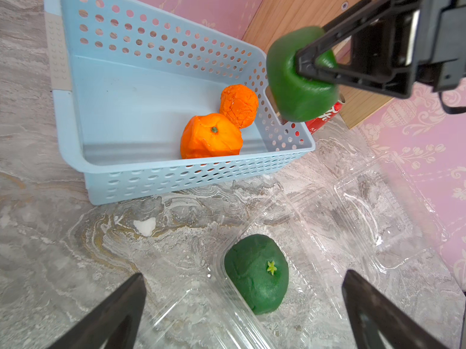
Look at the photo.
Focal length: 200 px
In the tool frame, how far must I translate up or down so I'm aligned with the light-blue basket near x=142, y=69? 74 millimeters up
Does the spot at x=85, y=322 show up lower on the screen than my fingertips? yes
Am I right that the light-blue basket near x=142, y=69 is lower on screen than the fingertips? no
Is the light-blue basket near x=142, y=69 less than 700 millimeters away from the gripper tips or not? yes
